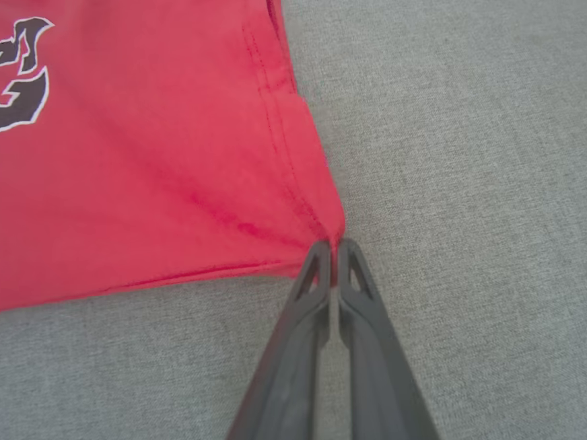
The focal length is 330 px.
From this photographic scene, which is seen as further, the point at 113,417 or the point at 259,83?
the point at 259,83

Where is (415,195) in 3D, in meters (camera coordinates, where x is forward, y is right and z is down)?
(0.149, 0.057, -0.012)

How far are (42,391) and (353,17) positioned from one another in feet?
0.814

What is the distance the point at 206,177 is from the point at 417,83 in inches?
4.72

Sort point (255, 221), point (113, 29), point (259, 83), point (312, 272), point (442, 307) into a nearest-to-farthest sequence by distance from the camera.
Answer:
point (312, 272) → point (442, 307) → point (255, 221) → point (259, 83) → point (113, 29)

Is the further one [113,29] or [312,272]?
[113,29]

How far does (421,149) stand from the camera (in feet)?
0.517

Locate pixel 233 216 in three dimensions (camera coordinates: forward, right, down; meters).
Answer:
(0.160, -0.027, -0.001)

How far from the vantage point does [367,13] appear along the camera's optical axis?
0.662 feet

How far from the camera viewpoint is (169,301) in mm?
154

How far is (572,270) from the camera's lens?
0.126 meters

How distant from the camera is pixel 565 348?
11.6cm

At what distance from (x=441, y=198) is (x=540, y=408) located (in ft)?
0.315

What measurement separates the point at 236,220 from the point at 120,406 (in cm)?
9.1

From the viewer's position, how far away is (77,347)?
0.154 metres

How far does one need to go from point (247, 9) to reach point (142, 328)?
18.5 cm

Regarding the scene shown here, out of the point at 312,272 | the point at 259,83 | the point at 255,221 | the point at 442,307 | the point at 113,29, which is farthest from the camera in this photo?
the point at 113,29

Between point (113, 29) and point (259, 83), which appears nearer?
point (259, 83)

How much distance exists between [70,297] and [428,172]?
175 mm

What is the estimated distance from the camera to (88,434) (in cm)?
14.1

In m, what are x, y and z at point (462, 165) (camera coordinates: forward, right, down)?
(0.151, 0.081, -0.027)

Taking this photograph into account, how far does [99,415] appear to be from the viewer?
14.2 centimetres

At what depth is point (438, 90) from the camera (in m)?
0.170
